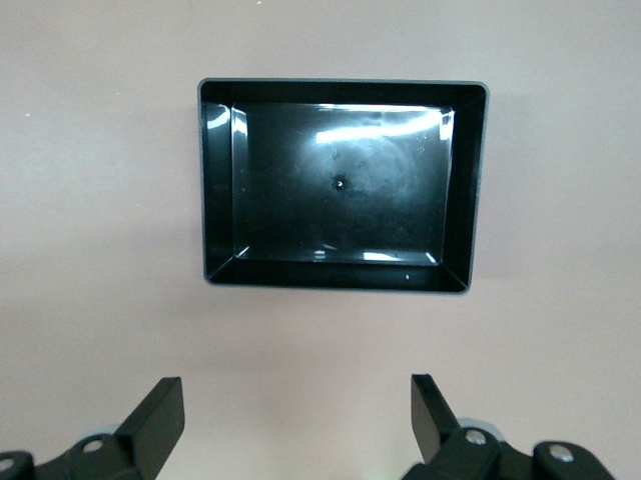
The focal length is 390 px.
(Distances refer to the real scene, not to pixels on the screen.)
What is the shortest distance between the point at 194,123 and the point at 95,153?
6.12 inches

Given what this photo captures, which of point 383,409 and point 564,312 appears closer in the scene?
point 564,312

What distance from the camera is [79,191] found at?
1.865 feet

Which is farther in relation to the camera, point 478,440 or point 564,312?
point 564,312

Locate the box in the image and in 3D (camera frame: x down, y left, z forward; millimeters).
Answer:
(341, 190), at (-72, -25, 543)

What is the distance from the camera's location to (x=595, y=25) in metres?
0.477

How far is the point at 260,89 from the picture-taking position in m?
0.458

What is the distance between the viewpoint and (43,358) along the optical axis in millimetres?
631

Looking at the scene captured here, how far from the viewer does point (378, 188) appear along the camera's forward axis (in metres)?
0.539

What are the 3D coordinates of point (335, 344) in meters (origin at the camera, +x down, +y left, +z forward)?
(0.157, -0.018, 0.590)

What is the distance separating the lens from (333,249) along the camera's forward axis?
0.562 m

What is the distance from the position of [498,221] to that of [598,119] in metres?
0.178

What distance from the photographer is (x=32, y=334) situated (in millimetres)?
623

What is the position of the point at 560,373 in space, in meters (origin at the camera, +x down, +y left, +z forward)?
(0.197, -0.354, 0.572)

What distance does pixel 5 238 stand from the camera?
59.2 centimetres

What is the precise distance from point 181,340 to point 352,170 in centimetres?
37.2

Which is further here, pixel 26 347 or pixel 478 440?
pixel 26 347

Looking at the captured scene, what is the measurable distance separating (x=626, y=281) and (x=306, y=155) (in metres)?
0.480
